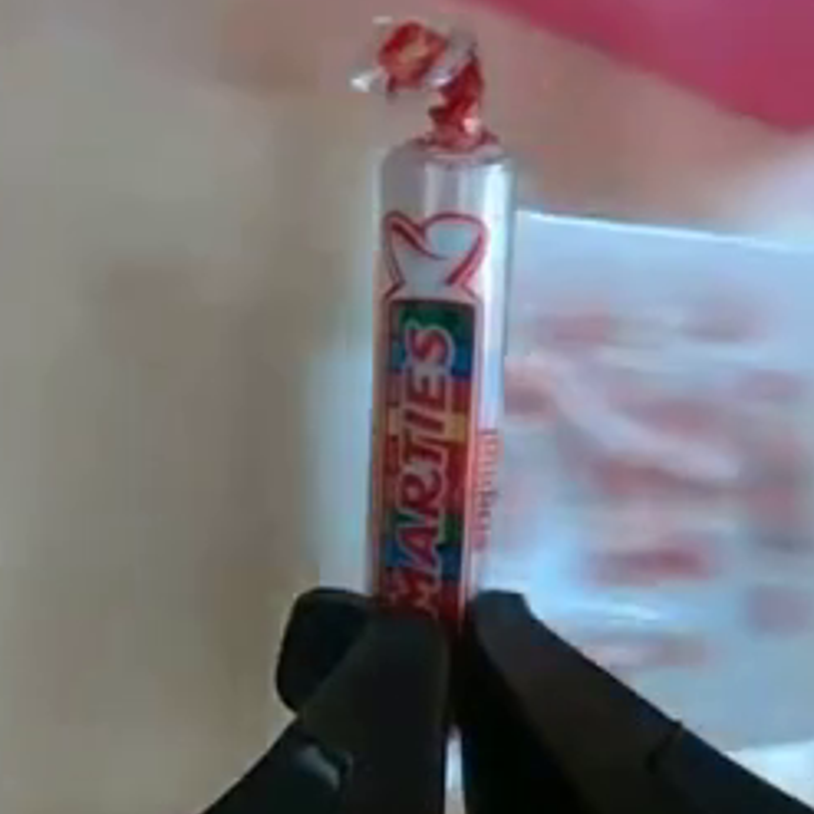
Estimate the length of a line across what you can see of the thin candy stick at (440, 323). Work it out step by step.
Real span ~ 1.2 cm
Edges: (380, 325), (502, 322)
Span in pixels = sqrt((502 - 380)**2 + (325 - 322)**2) = 122 px
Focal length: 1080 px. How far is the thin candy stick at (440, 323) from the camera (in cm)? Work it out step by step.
Depth = focal length * real span / span in pixels = 1080 * 1.2 / 122 = 10.6 cm
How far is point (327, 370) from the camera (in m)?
0.305
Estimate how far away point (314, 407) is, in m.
0.302
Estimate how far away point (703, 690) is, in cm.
31.5
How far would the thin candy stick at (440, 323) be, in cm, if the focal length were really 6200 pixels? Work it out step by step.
Depth = focal length * real span / span in pixels = 6200 * 1.2 / 122 = 61.0 cm
